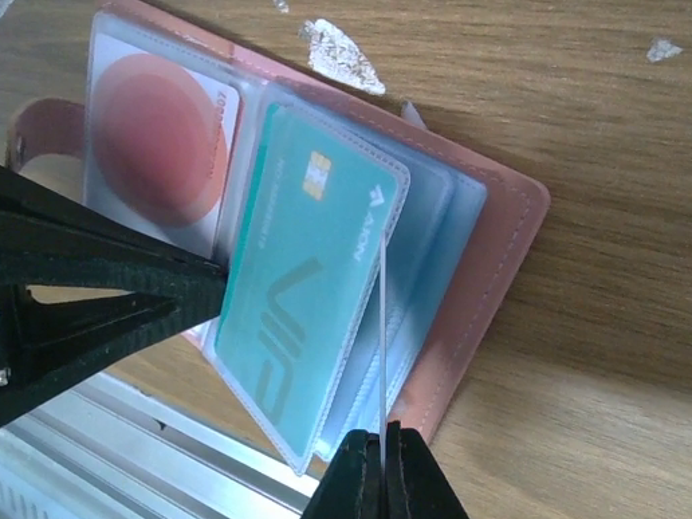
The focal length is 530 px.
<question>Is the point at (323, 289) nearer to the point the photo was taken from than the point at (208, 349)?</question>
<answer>yes</answer>
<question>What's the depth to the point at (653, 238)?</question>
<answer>11cm</answer>
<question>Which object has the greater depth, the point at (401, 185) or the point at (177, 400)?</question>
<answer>the point at (177, 400)</answer>
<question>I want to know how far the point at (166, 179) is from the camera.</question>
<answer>18cm</answer>
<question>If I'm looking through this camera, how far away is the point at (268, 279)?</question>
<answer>16cm</answer>
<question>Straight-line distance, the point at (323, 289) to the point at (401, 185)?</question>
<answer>4cm</answer>
